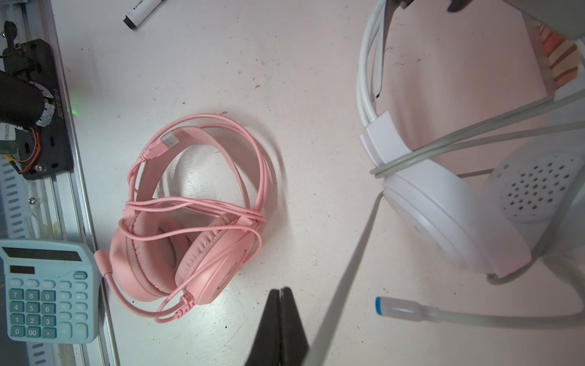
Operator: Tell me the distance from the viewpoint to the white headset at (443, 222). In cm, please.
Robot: 12.8 centimetres
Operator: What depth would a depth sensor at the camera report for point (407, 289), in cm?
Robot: 29.2 centimetres
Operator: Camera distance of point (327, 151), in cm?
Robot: 30.6 centimetres
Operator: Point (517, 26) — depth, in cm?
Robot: 30.5 centimetres
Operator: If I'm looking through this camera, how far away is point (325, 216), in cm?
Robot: 30.1 centimetres
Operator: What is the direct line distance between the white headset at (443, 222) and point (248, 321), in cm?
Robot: 28.0 centimetres
